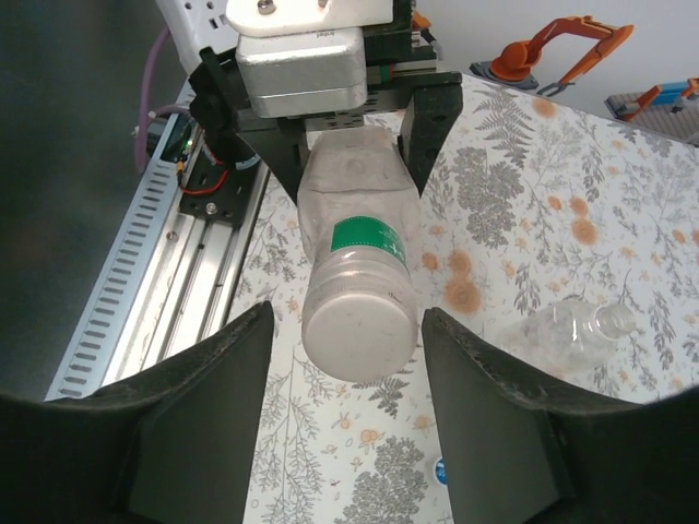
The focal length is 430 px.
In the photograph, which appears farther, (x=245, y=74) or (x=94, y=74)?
(x=94, y=74)

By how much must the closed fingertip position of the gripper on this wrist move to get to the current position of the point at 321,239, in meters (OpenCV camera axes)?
(-0.011, -0.028, 0.035)

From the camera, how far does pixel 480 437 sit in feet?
0.276

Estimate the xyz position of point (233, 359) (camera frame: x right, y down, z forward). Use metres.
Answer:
(-0.028, 0.023, 0.101)

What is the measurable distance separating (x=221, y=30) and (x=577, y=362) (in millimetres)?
434

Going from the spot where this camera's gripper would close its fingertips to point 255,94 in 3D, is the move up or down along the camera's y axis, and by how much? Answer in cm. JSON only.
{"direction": "up", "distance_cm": 7.6}

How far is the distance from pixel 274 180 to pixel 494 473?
474 millimetres

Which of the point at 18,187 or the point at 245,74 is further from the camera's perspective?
the point at 18,187

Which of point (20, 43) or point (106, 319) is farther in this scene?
point (20, 43)

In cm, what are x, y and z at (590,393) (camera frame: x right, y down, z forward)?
(4.3, 2.4, 7.6)

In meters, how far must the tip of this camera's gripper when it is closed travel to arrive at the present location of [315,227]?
0.065

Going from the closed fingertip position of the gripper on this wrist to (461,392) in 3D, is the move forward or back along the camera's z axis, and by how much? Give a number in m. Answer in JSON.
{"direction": "back", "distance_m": 0.051}

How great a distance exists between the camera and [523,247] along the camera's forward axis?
1.829ft

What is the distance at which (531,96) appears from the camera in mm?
677

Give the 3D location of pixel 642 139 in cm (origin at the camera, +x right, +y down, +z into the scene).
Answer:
(47.6, -19.8, 69.5)

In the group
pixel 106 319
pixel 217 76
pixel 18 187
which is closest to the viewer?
pixel 217 76

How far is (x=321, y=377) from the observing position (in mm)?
438

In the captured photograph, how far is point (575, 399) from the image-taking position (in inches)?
2.77

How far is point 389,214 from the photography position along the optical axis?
19.6 cm

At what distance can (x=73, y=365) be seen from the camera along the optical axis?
39.4 centimetres

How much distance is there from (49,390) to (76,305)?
0.263 ft

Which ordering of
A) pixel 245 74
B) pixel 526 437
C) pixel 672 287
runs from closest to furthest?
1. pixel 526 437
2. pixel 245 74
3. pixel 672 287

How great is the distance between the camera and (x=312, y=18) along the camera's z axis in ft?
0.441

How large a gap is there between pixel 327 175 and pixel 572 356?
0.975 ft

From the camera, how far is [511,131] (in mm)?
636

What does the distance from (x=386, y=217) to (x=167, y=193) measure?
1.198ft

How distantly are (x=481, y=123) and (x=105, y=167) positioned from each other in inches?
19.63
